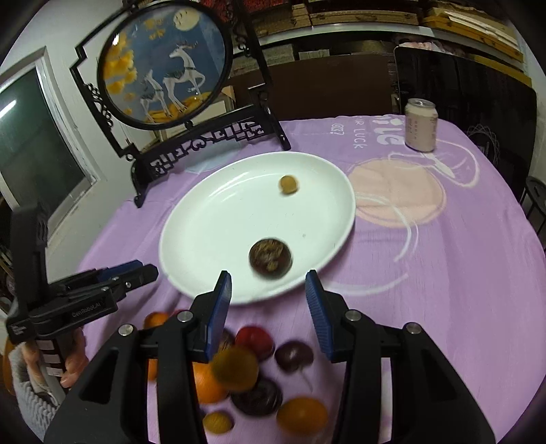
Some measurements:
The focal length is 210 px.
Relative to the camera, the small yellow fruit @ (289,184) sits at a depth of 11.4 in.
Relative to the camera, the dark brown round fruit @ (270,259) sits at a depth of 7.7 in.
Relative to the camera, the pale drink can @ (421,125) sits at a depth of 10.3 in.
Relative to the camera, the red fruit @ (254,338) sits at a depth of 6.0 in.
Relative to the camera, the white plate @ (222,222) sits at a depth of 11.6 in.
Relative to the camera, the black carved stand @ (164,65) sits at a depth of 11.7 in.
